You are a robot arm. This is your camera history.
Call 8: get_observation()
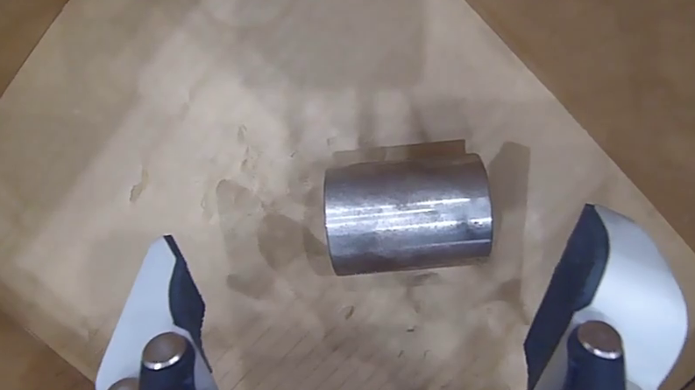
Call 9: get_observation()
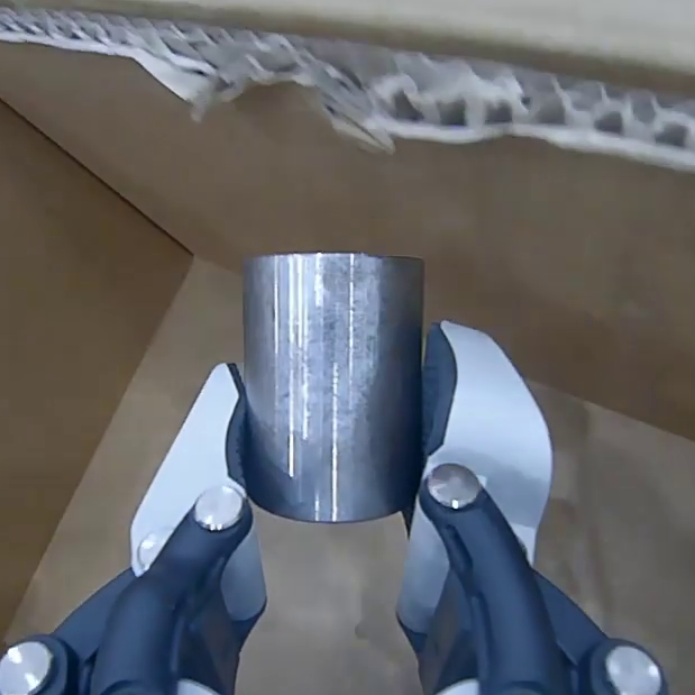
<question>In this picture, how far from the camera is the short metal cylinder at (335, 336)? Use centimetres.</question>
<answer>approx. 10.1 cm</answer>
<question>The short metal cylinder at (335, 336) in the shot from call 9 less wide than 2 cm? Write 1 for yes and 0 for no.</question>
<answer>0</answer>
